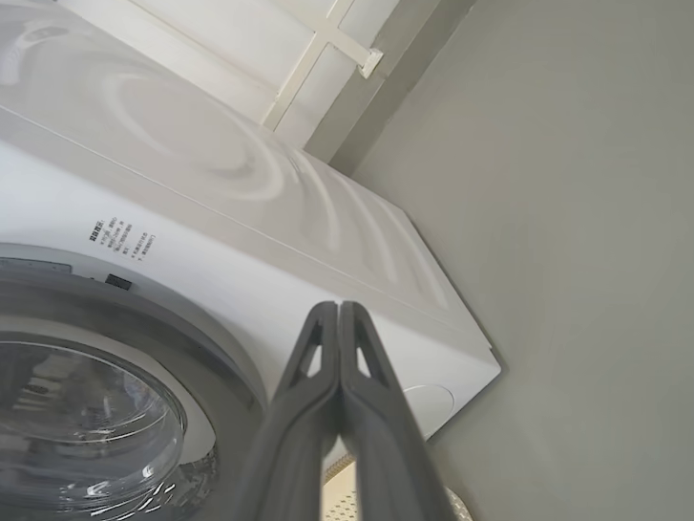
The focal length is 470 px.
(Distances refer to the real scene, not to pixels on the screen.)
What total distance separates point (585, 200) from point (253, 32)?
934 mm

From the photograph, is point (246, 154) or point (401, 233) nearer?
point (246, 154)

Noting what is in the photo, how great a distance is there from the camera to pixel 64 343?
390mm

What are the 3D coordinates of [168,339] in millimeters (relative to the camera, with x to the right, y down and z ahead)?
(-158, 70, 403)

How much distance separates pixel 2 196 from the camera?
0.355 meters

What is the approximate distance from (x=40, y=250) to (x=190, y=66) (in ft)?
3.179

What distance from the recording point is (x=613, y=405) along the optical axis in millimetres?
480

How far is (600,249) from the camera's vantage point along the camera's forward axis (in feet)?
1.874

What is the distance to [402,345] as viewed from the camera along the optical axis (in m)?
0.531

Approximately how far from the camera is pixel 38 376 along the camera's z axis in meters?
0.453

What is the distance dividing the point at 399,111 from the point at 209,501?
3.243 feet

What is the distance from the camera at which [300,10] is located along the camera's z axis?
3.835ft

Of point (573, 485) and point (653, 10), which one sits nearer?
point (573, 485)

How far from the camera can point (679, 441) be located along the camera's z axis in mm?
420

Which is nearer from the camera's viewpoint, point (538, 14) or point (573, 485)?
point (573, 485)

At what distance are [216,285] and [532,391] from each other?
388 mm

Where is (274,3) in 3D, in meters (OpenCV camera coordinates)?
(-0.183, -0.635, 1.172)

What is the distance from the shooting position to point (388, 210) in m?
0.884

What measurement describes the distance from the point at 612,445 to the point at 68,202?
0.545 metres

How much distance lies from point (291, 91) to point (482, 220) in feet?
2.343

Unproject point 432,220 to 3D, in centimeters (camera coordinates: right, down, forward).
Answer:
(15.5, -7.4, 88.0)

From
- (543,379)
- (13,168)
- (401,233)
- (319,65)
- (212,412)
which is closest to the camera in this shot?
(13,168)

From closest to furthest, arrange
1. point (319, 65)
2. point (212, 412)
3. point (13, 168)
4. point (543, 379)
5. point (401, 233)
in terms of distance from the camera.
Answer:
point (13, 168) < point (212, 412) < point (543, 379) < point (401, 233) < point (319, 65)
